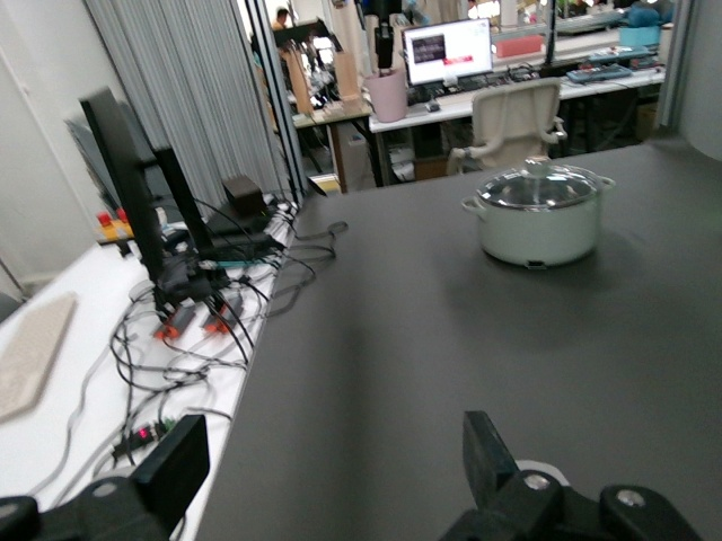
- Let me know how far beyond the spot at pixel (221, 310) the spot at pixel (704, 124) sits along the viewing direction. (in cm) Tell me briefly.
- by 29.4 centimetres
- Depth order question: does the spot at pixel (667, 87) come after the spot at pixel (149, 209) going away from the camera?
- Yes
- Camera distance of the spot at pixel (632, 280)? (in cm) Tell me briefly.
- Looks like 78.5 centimetres.
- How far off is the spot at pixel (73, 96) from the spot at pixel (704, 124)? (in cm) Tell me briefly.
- approx 245.3 centimetres
